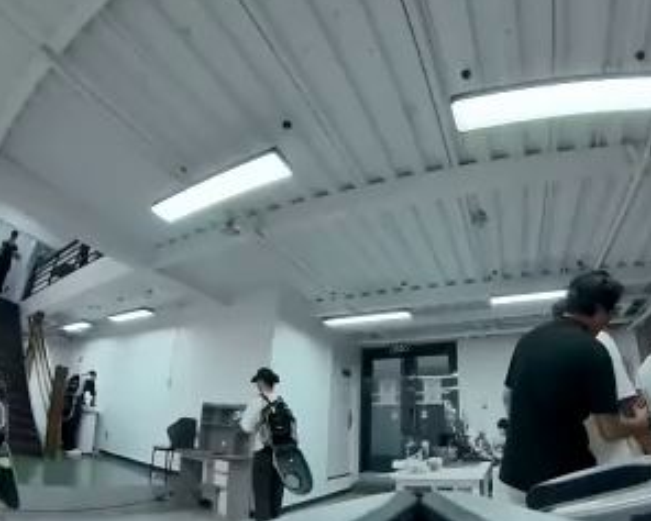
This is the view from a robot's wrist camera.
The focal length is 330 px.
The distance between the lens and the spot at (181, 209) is 2.52 m.
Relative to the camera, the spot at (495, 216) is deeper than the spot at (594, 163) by 0.98 m.
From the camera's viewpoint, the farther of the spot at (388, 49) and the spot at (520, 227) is the spot at (520, 227).
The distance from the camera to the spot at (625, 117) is 1.68 m.
